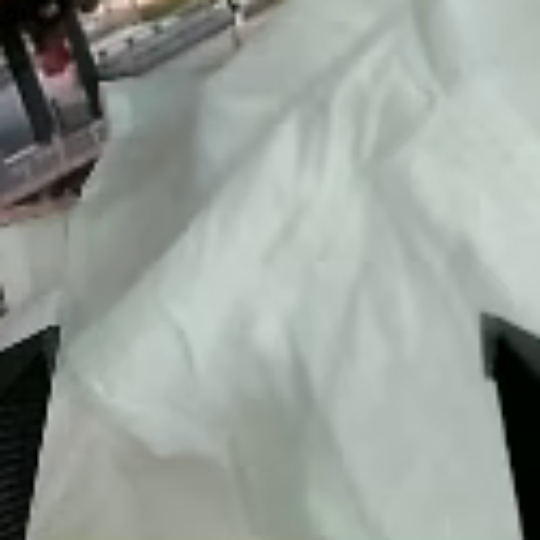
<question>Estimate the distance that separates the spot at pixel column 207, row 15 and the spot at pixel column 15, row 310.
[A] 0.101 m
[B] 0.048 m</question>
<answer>A</answer>
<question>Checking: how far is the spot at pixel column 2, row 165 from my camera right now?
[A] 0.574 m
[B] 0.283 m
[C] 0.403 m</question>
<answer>B</answer>
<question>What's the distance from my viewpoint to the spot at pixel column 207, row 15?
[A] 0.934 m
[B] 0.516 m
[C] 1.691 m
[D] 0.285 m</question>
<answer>D</answer>
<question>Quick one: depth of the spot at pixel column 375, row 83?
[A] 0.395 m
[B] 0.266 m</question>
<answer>B</answer>
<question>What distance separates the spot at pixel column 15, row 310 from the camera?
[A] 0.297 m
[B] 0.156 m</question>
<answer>A</answer>
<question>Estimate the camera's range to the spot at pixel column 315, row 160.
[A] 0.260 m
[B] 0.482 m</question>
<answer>A</answer>
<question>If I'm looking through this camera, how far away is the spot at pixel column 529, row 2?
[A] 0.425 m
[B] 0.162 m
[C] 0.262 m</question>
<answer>C</answer>
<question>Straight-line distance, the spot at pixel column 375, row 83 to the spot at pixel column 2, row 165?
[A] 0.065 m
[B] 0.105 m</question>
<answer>B</answer>
